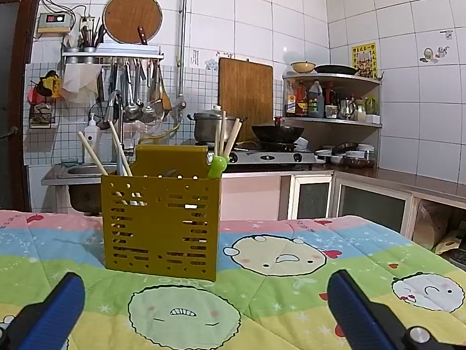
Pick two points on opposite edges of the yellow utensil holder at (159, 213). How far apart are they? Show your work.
Actual span ≈ 15.0 cm
Edge pixels: (102, 210), (218, 214)
Span in the image = √((218 - 102)² + (214 - 210)²) = 116 px
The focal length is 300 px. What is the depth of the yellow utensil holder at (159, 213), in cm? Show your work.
Distance from the camera = focal length · actual span / span in the image = 300 · 15.0 / 116 = 38.8 cm
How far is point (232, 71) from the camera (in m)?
1.891
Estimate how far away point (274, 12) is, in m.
1.967
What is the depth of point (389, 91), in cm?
175.3
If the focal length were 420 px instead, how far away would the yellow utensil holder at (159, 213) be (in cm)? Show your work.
Distance from the camera = focal length · actual span / span in the image = 420 · 15.0 / 116 = 54.3 cm
